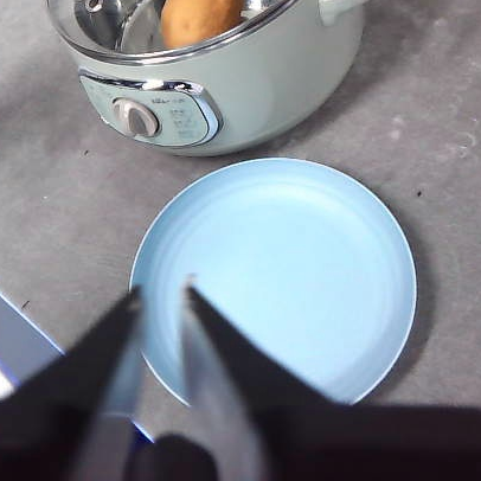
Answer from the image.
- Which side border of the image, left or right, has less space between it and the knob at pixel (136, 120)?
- left
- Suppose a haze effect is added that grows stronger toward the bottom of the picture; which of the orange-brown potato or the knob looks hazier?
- the knob
